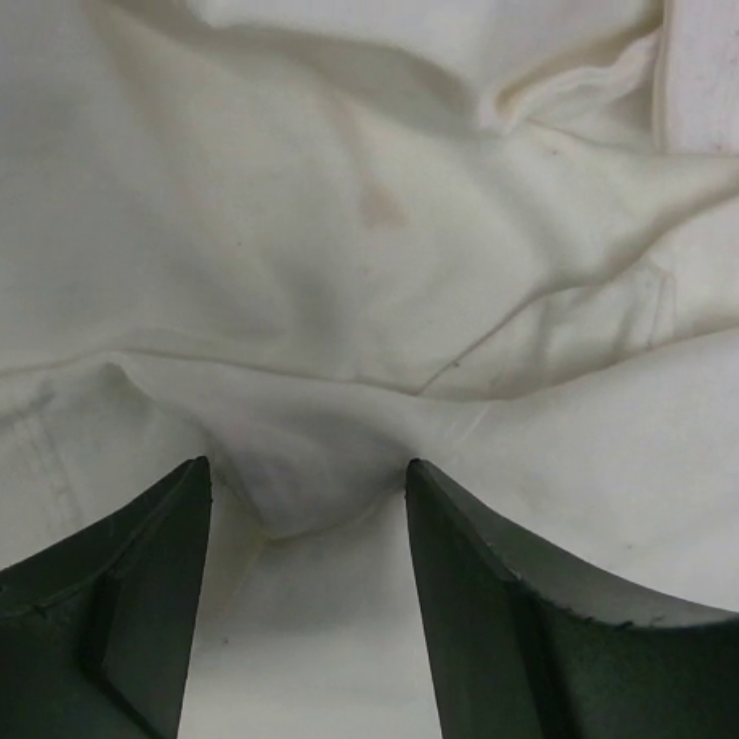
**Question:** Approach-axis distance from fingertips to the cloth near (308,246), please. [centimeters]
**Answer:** Approx. 3.6 cm.

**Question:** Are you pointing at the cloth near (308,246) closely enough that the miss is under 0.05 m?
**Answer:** Yes.

